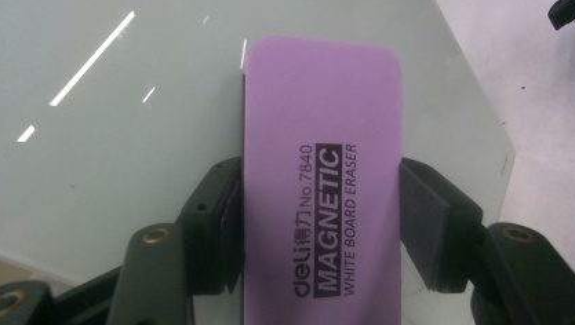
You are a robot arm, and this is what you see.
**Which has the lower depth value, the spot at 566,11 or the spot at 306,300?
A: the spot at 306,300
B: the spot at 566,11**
A

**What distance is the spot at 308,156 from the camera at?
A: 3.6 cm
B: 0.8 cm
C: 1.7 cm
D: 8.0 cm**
D

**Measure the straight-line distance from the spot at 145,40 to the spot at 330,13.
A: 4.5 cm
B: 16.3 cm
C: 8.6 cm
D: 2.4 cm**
C

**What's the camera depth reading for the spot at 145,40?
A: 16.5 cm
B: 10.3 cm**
B

